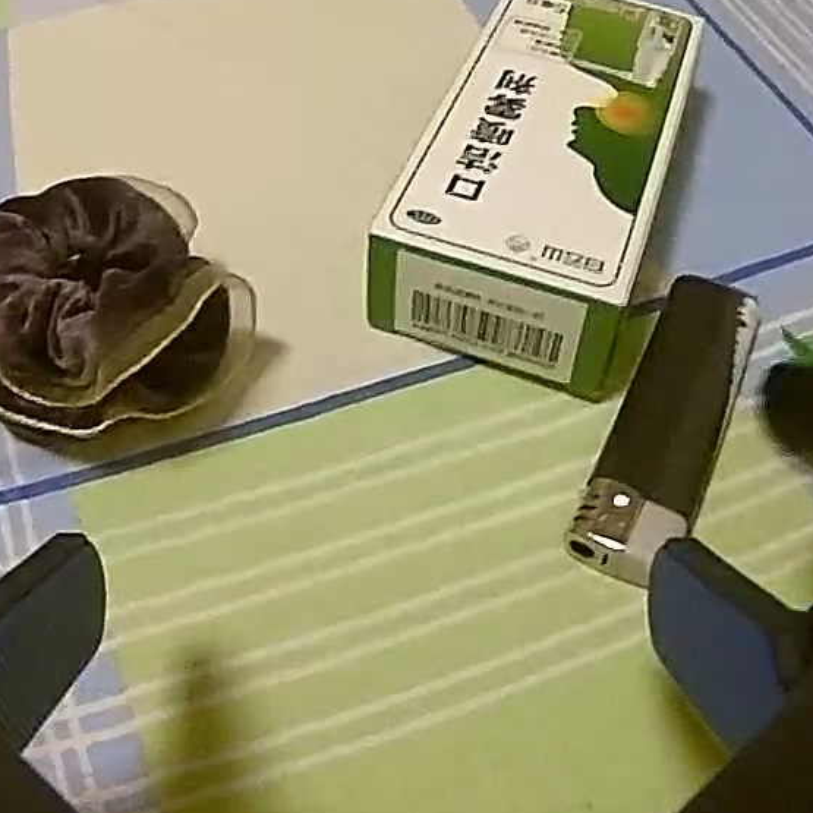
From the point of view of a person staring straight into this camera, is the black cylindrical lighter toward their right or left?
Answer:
Left
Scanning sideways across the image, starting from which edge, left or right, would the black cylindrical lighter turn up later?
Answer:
Left
